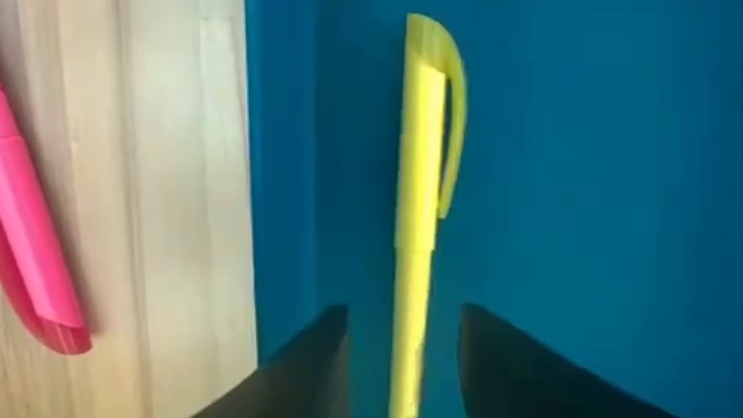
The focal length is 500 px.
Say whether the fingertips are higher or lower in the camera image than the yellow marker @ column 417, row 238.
lower

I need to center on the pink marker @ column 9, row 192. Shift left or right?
left

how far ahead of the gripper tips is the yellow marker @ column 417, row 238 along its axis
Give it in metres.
~0.038 metres

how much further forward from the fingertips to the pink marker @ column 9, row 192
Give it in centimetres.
~3.3 centimetres

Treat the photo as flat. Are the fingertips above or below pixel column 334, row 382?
above

